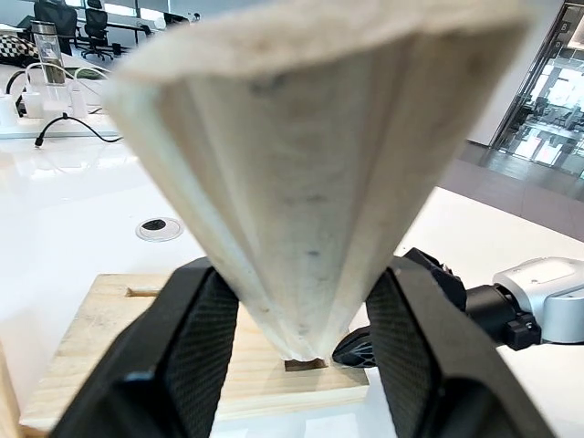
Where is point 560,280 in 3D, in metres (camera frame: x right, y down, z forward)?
(0.205, 0.032, 0.215)

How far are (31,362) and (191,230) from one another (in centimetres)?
26.2

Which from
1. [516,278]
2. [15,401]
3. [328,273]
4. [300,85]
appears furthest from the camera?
[516,278]

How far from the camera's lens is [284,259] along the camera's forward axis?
6.2 centimetres

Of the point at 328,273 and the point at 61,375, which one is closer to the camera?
the point at 328,273

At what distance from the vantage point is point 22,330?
9.28 inches

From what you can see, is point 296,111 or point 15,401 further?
point 15,401

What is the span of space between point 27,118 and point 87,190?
320 mm

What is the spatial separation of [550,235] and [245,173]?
31.23 inches

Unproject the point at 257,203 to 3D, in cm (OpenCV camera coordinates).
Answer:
(-0.7, -0.7, 5.1)

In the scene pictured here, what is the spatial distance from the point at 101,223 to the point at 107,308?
189 mm

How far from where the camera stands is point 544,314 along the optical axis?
21.0 centimetres

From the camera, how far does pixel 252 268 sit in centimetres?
6.6

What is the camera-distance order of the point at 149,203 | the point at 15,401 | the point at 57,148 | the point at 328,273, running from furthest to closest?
the point at 57,148
the point at 149,203
the point at 15,401
the point at 328,273

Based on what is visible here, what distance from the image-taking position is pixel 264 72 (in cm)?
3.6

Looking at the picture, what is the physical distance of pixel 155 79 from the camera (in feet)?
0.12

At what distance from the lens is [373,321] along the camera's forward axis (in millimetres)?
82

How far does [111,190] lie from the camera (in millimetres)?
447

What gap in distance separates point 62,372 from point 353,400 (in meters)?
0.22

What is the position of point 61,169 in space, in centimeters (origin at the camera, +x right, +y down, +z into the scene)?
(-40.8, -12.1, 47.8)

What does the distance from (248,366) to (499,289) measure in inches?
8.52

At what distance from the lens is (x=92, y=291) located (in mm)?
246

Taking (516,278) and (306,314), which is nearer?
(306,314)
